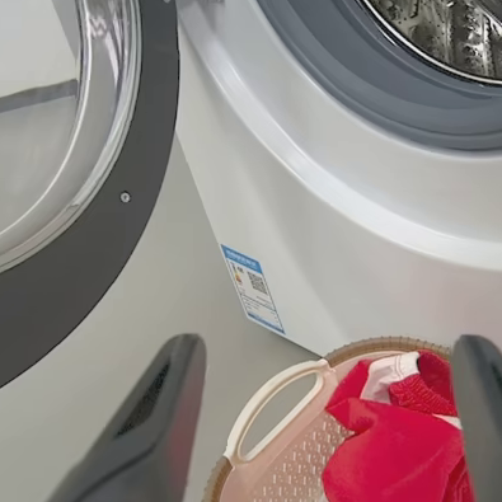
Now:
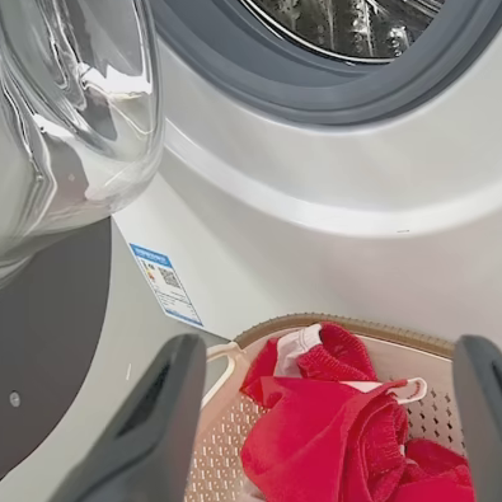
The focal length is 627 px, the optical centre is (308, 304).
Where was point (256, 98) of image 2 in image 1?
[377, 113]
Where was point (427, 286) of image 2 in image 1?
out of view
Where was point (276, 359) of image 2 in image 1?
[365, 381]
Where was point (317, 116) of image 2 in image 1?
[441, 137]
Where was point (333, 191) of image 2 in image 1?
[447, 215]
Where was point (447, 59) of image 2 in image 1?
out of view
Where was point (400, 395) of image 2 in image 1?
out of view
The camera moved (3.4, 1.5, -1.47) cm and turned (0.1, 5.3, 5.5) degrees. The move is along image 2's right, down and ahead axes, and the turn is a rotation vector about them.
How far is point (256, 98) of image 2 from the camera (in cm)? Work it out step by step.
Same point in image 1: (377, 113)
Lens distortion: small
With the camera's turn undone = (377, 113) rotated by (-0.1, -5.3, -5.5) degrees = (300, 112)
Shift in x = 300 - 256 = 44 px
Pixels from centre = 300 - 308 = -8 px
Depth = (focal length * move right - pixels from centre * move ahead) / shift = (627 * 3.4 - (-8) * (-1.47)) / 44 = (2131.8 - 11.76) / 44 = 2120.04 / 44 = 48.2 cm
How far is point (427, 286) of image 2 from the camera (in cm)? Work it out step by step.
Same point in image 1: out of view, so can't triangulate
Estimated depth ≈ 47.1 cm
